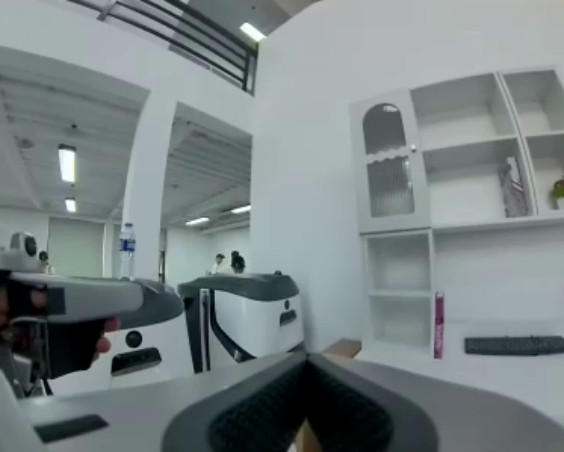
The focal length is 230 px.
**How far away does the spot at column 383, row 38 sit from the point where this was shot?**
About 1.28 metres

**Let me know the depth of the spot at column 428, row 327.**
About 0.92 metres

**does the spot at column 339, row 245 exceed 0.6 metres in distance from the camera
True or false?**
True

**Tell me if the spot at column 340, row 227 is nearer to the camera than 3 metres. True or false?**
True

